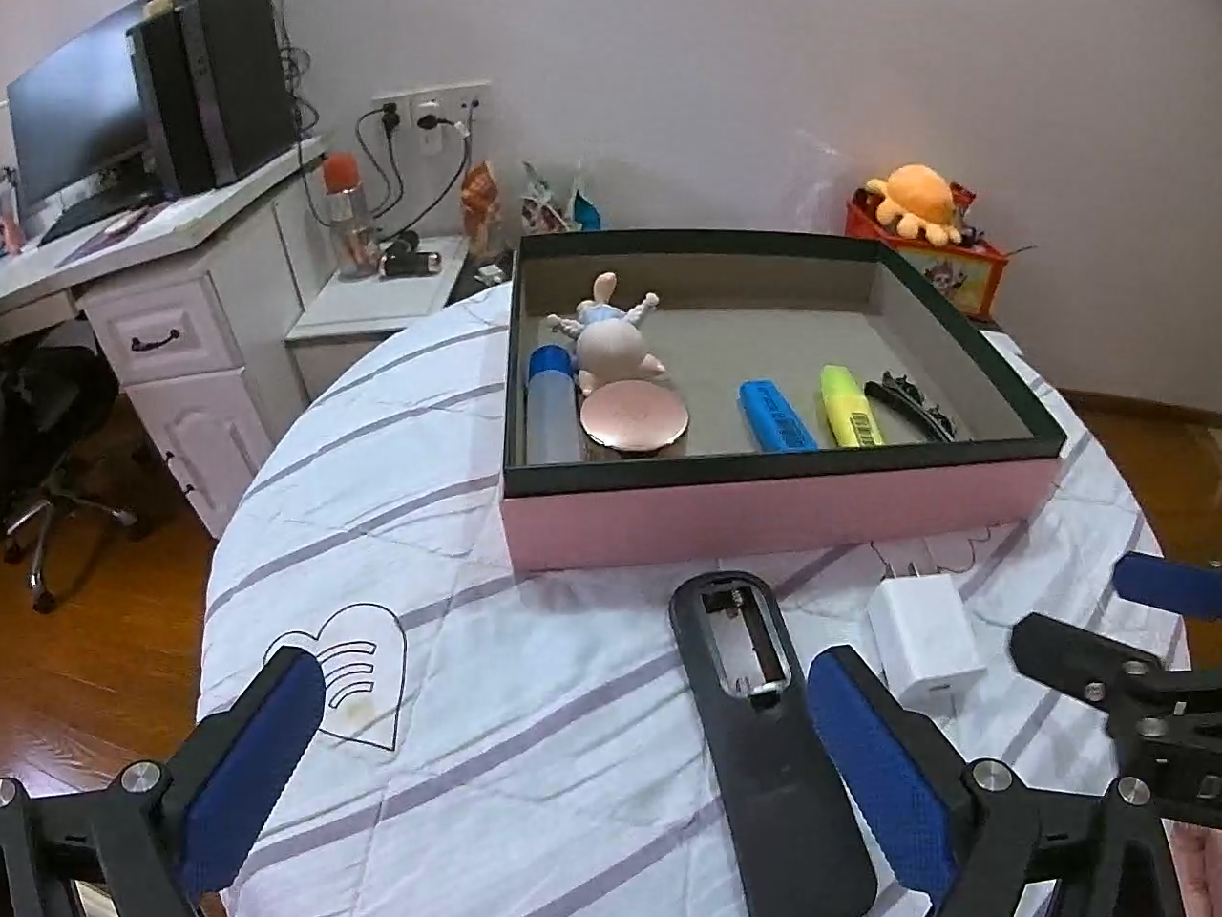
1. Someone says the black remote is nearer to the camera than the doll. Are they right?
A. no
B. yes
B.
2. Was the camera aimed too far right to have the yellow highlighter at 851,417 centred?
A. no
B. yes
A.
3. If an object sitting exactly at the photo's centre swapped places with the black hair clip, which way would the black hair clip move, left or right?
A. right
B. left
B.
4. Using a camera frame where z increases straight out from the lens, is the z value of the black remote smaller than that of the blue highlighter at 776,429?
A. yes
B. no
A.
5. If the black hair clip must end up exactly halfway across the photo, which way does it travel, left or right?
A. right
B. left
B.
